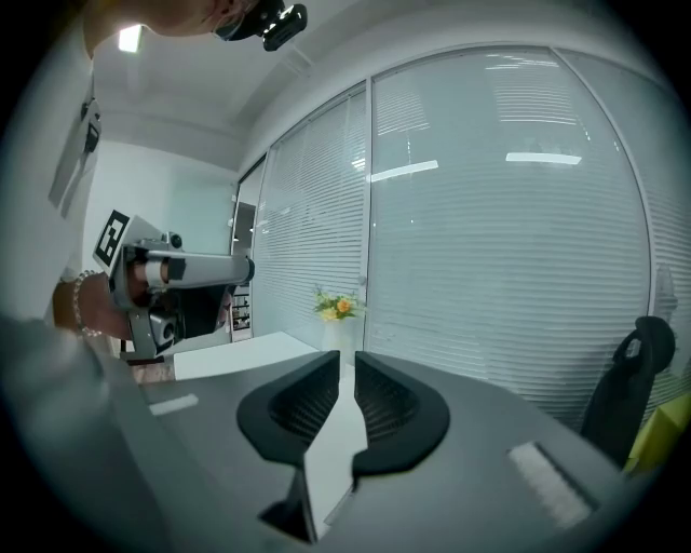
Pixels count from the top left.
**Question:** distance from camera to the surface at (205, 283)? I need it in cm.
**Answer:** Somewhere near 11.7 centimeters.

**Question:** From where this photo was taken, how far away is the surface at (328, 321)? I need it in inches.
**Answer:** It's about 21.8 inches away.

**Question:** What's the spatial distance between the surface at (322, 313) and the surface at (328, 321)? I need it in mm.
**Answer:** Just about 35 millimeters.

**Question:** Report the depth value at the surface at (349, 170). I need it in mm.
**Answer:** Approximately 728 millimeters.

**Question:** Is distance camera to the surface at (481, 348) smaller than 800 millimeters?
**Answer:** yes

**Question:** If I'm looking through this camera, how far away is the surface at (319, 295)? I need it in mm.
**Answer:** Close to 586 millimeters.

